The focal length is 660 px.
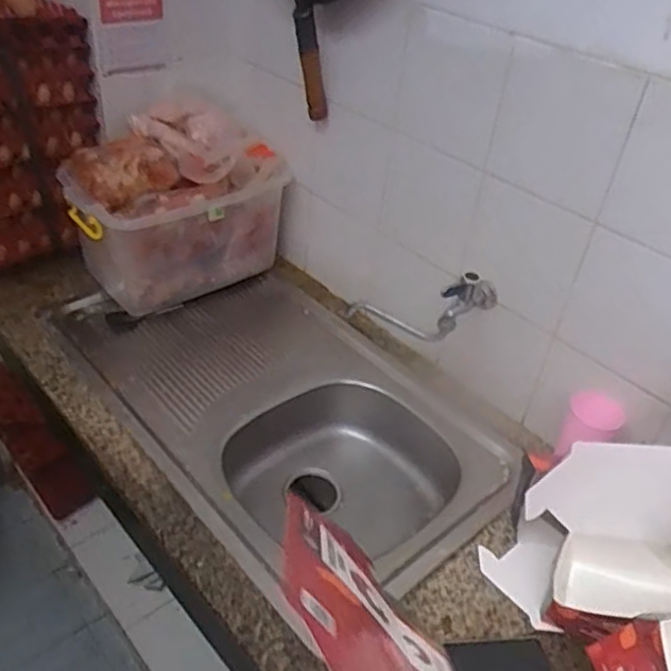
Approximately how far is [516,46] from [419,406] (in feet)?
2.111

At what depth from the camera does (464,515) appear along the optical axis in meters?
1.037

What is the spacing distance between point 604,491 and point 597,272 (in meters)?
0.317

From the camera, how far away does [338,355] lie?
140.1cm

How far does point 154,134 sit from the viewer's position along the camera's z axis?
1.367m

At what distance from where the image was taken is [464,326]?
1.222m

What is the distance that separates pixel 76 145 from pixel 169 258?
0.305 m

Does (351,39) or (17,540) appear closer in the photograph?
(351,39)

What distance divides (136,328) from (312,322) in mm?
374

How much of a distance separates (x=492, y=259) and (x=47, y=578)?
4.918 feet

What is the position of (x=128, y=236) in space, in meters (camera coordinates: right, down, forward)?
(-0.392, -0.189, 1.261)

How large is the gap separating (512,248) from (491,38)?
0.331 meters

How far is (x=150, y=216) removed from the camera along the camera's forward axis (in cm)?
130.8

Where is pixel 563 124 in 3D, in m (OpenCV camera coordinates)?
(0.323, -0.299, 0.941)

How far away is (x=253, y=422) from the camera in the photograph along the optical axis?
46.61 inches

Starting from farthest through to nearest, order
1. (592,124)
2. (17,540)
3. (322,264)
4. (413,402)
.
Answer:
(17,540), (322,264), (413,402), (592,124)

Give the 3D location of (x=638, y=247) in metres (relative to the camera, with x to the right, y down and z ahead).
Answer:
(0.421, -0.122, 0.922)

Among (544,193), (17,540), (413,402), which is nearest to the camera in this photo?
(544,193)

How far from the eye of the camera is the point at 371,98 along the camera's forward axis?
121.9 cm

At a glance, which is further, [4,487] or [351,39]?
[4,487]

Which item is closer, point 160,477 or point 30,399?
point 160,477

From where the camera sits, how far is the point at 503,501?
1.057 m

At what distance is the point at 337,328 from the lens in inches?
56.76
